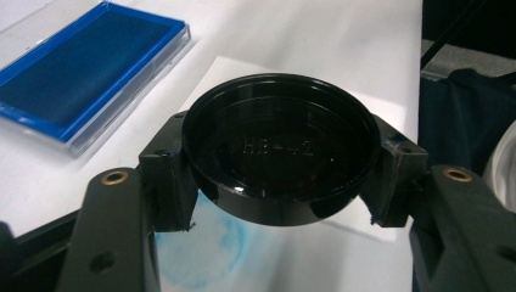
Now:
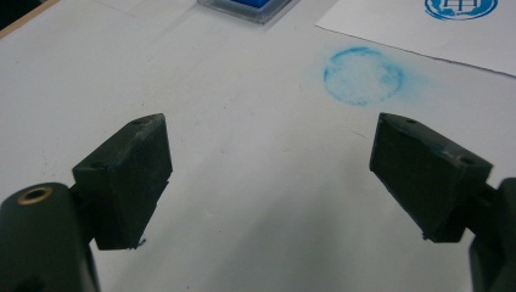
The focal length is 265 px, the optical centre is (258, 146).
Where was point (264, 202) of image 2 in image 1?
out of view
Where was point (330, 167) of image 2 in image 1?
out of view
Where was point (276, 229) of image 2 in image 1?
out of view
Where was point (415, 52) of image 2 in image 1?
hidden
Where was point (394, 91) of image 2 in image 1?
[236, 260]
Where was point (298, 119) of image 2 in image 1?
out of view
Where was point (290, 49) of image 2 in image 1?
hidden
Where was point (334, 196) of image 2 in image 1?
out of view
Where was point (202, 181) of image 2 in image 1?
out of view
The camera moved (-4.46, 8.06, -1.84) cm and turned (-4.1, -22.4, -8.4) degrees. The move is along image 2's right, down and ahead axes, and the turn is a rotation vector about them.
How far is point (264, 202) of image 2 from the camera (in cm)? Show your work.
Match in image 1: out of view, so can't triangulate
Depth by eye ≈ 13.3 cm
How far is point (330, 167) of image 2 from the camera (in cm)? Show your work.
Match in image 1: out of view, so can't triangulate
Depth by eye ≈ 13.5 cm
